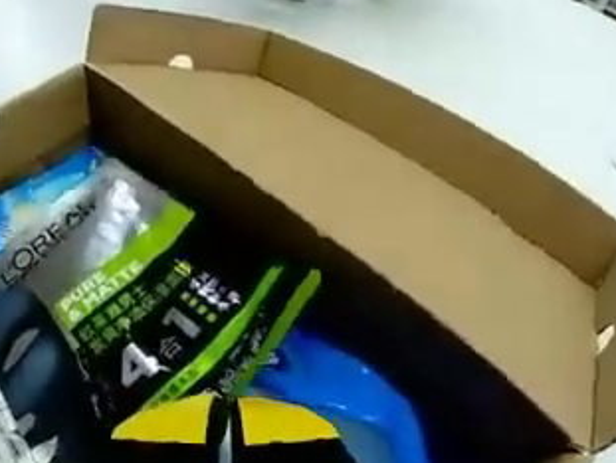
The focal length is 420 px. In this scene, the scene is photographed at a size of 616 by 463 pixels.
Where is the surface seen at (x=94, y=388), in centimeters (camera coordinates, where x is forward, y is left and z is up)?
(12.4, 7.2, -5.6)

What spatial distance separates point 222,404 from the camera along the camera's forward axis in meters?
0.110

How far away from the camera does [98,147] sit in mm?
232

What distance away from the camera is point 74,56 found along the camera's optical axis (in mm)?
426

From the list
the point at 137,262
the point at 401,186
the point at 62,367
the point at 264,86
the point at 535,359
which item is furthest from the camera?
the point at 264,86

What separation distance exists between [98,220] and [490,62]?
416 mm

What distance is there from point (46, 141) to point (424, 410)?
0.240m

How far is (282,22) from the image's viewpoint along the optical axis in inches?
17.99

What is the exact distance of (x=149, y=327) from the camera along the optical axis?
139 millimetres

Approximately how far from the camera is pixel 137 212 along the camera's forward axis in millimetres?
180

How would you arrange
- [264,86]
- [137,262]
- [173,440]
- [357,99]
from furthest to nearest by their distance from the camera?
[264,86]
[357,99]
[137,262]
[173,440]

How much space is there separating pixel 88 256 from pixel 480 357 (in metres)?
0.159

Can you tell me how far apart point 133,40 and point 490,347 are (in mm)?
252

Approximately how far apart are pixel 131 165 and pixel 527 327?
20.3 centimetres

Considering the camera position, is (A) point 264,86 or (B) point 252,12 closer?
(A) point 264,86

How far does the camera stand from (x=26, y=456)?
0.103m

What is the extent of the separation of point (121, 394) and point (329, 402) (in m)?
0.068

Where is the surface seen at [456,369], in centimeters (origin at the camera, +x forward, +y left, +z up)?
(10.7, -4.3, -3.8)

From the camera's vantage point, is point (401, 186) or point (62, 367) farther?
point (401, 186)

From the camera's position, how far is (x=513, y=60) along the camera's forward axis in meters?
0.411

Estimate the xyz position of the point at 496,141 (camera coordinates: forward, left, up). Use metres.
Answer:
(0.225, -0.113, 0.051)

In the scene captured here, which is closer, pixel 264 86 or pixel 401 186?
pixel 401 186

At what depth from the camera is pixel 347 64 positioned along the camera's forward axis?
27.5 centimetres
